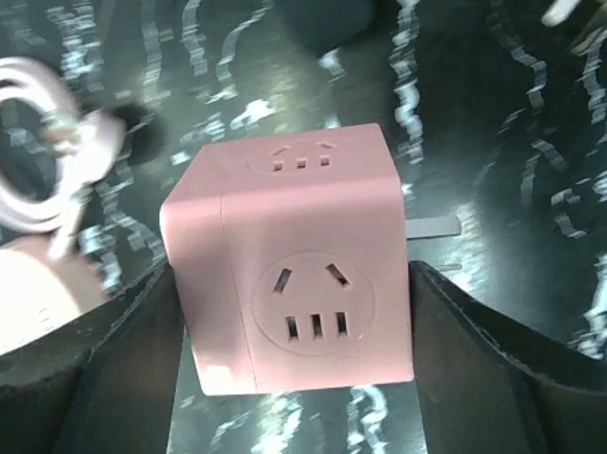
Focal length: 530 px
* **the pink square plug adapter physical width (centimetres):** 5.6
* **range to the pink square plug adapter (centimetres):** 12.3
